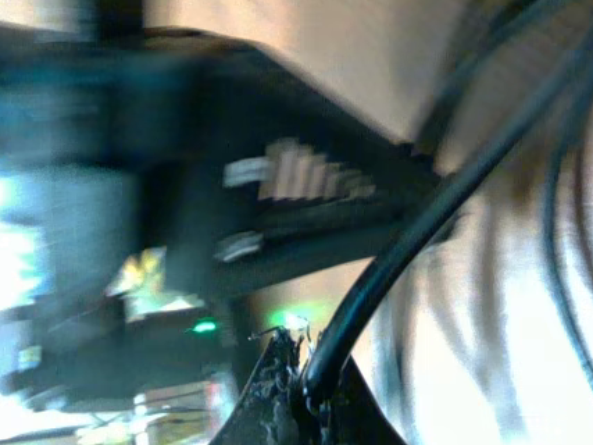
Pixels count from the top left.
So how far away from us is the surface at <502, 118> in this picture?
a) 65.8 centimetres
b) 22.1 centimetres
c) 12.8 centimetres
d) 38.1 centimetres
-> c
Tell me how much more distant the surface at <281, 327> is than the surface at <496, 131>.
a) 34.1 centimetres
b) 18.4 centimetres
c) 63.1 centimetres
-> b
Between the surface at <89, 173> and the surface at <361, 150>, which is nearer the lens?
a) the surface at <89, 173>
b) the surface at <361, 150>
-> a
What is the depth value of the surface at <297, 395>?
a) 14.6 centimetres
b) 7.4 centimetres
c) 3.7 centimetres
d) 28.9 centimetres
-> b
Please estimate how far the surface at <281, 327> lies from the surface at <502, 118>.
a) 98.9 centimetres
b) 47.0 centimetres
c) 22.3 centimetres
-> c
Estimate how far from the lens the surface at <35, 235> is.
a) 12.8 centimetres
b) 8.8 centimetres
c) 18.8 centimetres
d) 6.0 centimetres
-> b
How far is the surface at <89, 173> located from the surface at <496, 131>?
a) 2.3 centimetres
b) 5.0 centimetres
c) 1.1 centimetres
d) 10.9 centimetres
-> d
